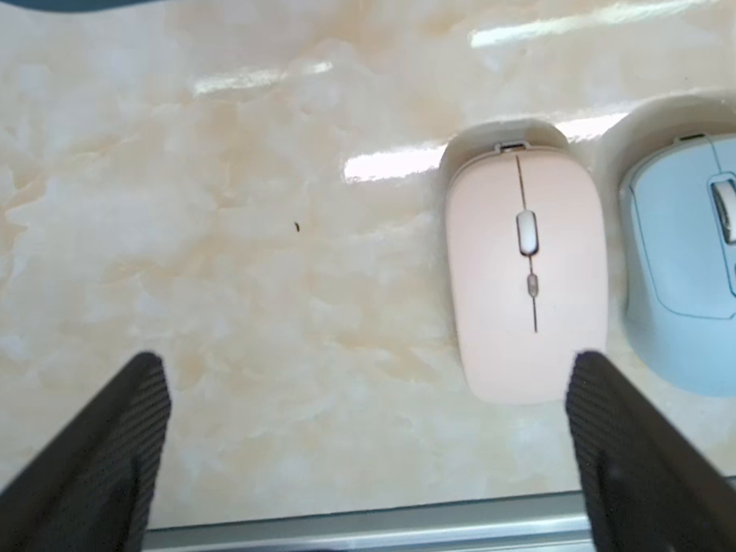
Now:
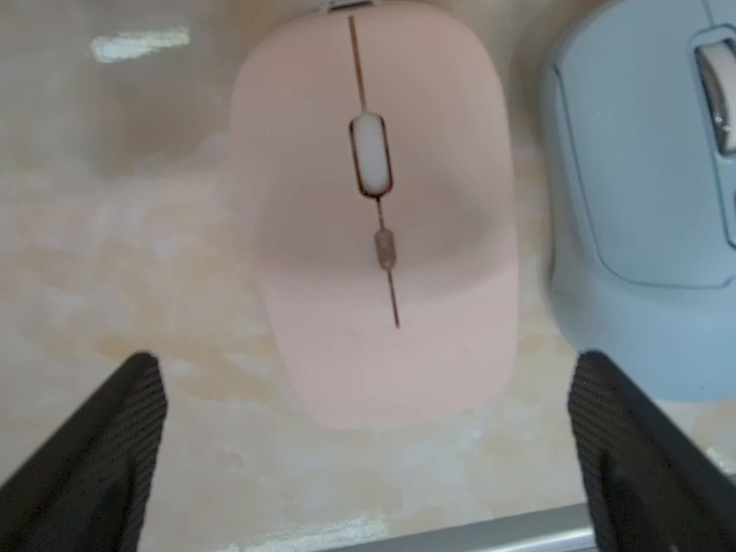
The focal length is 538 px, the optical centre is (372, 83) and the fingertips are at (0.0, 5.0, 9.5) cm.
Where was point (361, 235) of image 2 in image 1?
[519, 277]
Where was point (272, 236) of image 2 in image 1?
[465, 275]
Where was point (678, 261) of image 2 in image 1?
[703, 302]
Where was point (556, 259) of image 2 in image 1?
[629, 299]
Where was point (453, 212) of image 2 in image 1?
[572, 268]
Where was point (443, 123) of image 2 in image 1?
[567, 217]
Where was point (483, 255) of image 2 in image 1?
[587, 293]
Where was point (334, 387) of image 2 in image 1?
[491, 371]
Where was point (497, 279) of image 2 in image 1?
[596, 307]
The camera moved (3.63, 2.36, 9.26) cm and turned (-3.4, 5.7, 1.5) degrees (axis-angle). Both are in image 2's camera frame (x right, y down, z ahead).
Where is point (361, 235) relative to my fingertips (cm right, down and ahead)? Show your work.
Match in image 1: (519, 277)
Lens distortion: small
With the camera's turn undone = (519, 277) rotated by (3.4, -5.7, -1.5) degrees = (465, 235)
Parallax in x = 465 - 361 = 104 px
Pixels from centre = 465 - 372 = 93 px
Depth = (focal length * move right - pixels from centre * move ahead) / parallax = (538 * 3.63 - 93 * 9.26) / 104 = (1952.94 - 861.18) / 104 = 1091.76 / 104 = 10.5 cm
Right of the camera: about -0.2 cm
Down from the camera: about 2.8 cm
From the fingertips = (right, down, depth) - fingertips = (-0.2, 2.8, 10.5) - (0.0, 5.0, 9.5) = (-0.2, -2.2, 1.0) cm
Would the fingertips close on that exact spot? no
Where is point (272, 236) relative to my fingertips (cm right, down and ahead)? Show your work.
Match in image 1: (465, 275)
Lens distortion: small
With the camera's turn undone = (465, 275) rotated by (3.4, -5.7, -1.5) degrees = (414, 236)
Parallax in x = 414 - 272 = 142 px
Pixels from centre = 414 - 372 = 42 px
Depth = (focal length * move right - pixels from centre * move ahead) / parallax = (538 * 3.63 - 42 * 9.26) / 142 = (1952.94 - 388.92) / 142 = 1564.02 / 142 = 11.0 cm
Right of the camera: about -2.0 cm
Down from the camera: about 2.9 cm
From the fingertips = (right, down, depth) - fingertips = (-2.0, 2.9, 11.0) - (0.0, 5.0, 9.5) = (-2.0, -2.1, 1.5) cm
Would the fingertips close on that exact spot? no
